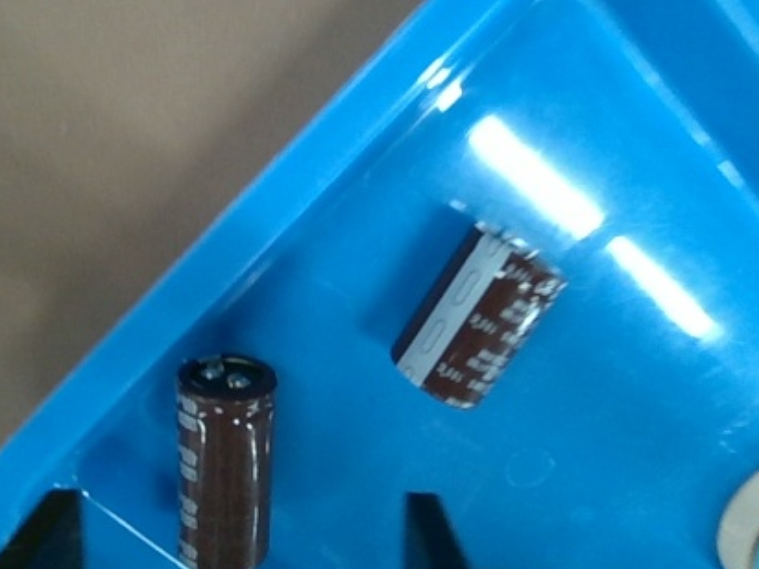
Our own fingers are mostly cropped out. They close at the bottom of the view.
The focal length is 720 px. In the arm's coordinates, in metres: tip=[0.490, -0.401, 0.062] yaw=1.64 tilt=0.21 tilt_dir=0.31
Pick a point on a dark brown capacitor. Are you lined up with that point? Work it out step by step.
Dark brown capacitor: at (492, 294)
Spot straight below the gripper: (242, 451)
Error right in the picture ≈ 0.068 m
Error up in the picture ≈ 0.045 m
Picture right, in the arm's axes = (cos(yaw), sin(yaw)) = (cos(1.64), sin(1.64)) = (-0.069, 0.998)
Picture up, in the arm's axes = (-sin(yaw), cos(yaw)) = (-0.998, -0.069)
Move = error right × picture right + error up × picture up = 0.068 × (-0.069, 0.998) + 0.045 × (-0.998, -0.069) = (-0.050, 0.065) m
New position = tip + move = (0.490, -0.401) + (-0.050, 0.065) = (0.440, -0.336) m
Length of the move = √((-0.050)² + 0.065²) = 0.082 m
Lined up (within 0.02 m)? 0.082 ≥ 0.02, so no
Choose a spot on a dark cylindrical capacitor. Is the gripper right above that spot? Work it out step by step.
Dark cylindrical capacitor: at (226, 390)
Spot straight below the gripper: (242, 451)
Error right in the picture ≈ -0.004 m
Error up in the picture ≈ 0.016 m
Picture right, in the arm's axes = (cos(yaw), sin(yaw)) = (cos(1.64), sin(1.64)) = (-0.069, 0.998)
Picture up, in the arm's axes = (-sin(yaw), cos(yaw)) = (-0.998, -0.069)
Move = error right × picture right + error up × picture up = -0.004 × (-0.069, 0.998) + 0.016 × (-0.998, -0.069) = (-0.016, -0.005) m
New position = tip + move = (0.490, -0.401) + (-0.016, -0.005) = (0.474, -0.406) m
Length of the move = √((-0.016)² + (-0.005)²) = 0.017 m
Lined up (within 0.02 m)? 0.017 < 0.02, so yes
